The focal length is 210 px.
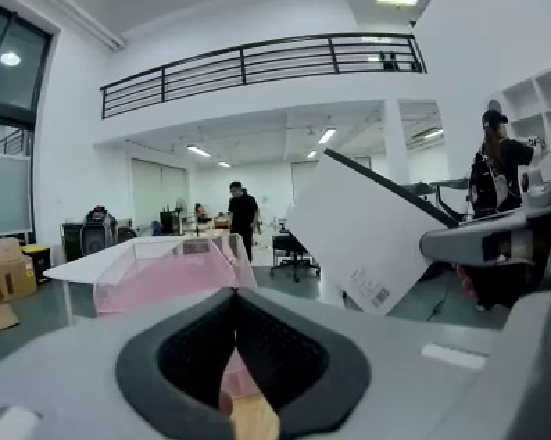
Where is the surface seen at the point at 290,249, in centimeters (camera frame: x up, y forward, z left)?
(-38.4, 280.7, -20.3)

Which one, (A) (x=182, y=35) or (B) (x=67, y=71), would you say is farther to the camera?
(A) (x=182, y=35)

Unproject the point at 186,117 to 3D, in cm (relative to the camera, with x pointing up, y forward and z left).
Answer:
(165.4, 289.8, 140.0)

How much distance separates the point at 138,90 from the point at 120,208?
2650 millimetres

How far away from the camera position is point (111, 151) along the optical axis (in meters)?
3.52

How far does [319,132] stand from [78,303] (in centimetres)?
525.4

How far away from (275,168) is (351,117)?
3.38m

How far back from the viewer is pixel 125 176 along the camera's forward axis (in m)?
4.05

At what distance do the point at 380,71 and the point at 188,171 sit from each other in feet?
20.84

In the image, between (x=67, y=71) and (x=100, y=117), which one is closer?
(x=67, y=71)

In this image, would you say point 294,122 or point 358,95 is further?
point 294,122

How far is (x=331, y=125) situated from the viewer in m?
4.40

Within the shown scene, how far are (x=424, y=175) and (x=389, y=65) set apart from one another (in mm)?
4259

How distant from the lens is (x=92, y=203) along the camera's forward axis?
3.12 m

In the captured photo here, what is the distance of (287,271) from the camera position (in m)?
3.03

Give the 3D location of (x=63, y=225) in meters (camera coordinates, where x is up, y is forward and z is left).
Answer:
(-0.210, 2.204, 3.158)

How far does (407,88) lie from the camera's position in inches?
108.37

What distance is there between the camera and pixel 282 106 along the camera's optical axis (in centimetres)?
285.9

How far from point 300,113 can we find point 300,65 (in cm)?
83.1

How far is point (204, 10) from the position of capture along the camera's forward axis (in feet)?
9.12

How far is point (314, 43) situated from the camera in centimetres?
284.3
